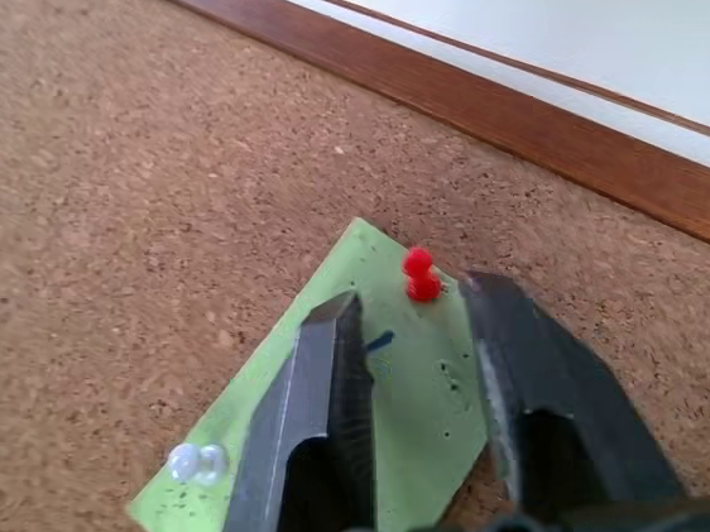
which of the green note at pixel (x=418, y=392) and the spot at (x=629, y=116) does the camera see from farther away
the spot at (x=629, y=116)

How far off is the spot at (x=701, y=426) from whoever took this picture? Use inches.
4.1 inches

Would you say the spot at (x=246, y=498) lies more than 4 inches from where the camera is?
no

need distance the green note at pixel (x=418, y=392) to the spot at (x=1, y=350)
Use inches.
4.1 inches

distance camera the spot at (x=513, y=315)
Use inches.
3.2 inches

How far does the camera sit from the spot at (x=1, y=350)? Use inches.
4.8 inches

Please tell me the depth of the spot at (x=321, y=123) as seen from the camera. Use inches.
5.8 inches

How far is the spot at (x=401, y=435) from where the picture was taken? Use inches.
4.2 inches

